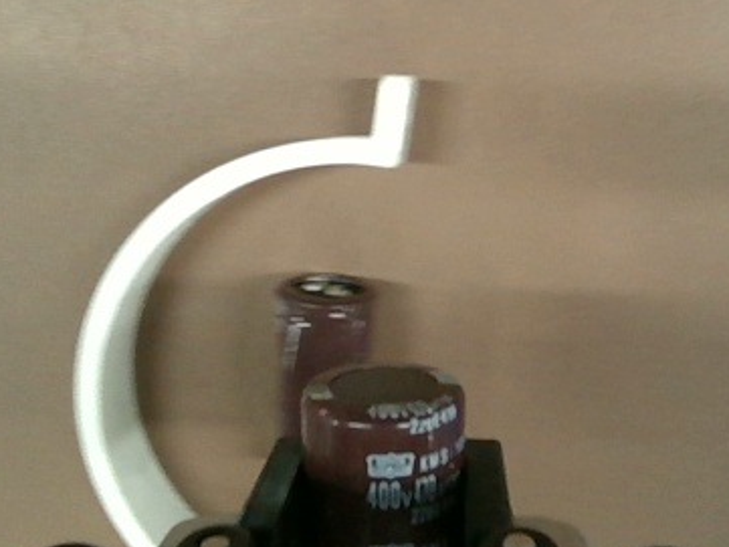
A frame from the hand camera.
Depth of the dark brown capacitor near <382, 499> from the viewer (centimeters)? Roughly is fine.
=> 14cm
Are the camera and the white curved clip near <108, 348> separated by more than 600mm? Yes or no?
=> no
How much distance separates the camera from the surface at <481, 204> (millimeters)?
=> 237mm
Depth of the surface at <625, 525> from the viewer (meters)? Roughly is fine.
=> 0.26m
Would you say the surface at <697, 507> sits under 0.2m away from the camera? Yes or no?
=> no
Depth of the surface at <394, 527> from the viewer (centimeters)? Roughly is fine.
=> 14cm
